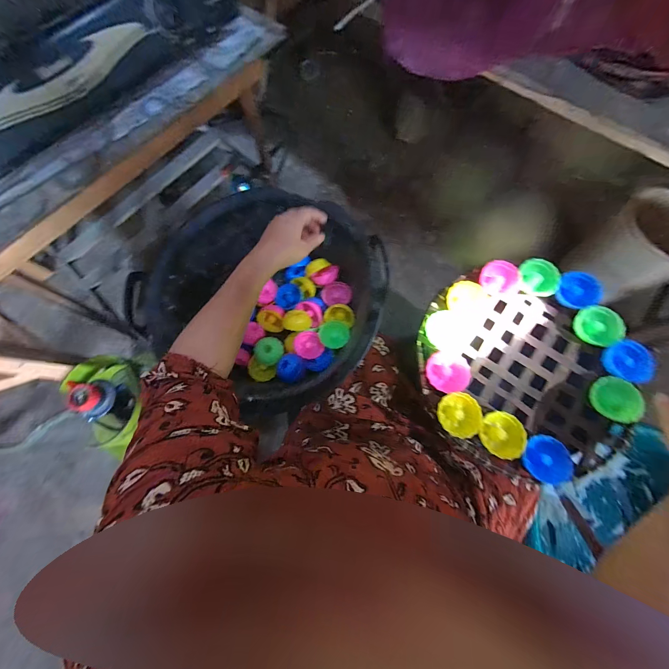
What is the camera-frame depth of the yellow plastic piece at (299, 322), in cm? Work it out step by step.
Edge pixels: (282, 321), (312, 321)
Actual span across the line of sight ~ 6.4 cm
Span in pixels = 312 - 282 = 30 px
Focal length ~ 280 px
Distance from the camera = focal length * actual span / span in pixels = 280 * 6.4 / 30 = 59.7 cm
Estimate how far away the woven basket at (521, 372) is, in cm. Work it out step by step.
Edge pixels: (420, 371), (654, 371)
Actual span across the line of sight ~ 36.5 cm
Span in pixels = 654 - 420 = 234 px
Distance from the camera = focal length * actual span / span in pixels = 280 * 36.5 / 234 = 43.7 cm
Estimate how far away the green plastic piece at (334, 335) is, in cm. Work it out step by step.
Edge pixels: (317, 334), (350, 334)
Actual span across the line of sight ~ 6.8 cm
Span in pixels = 350 - 317 = 33 px
Distance from the camera = focal length * actual span / span in pixels = 280 * 6.8 / 33 = 57.7 cm
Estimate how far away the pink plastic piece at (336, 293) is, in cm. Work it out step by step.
Edge pixels: (320, 293), (352, 293)
Actual span across the line of sight ~ 7.0 cm
Span in pixels = 352 - 320 = 32 px
Distance from the camera = focal length * actual span / span in pixels = 280 * 7.0 / 32 = 61.2 cm
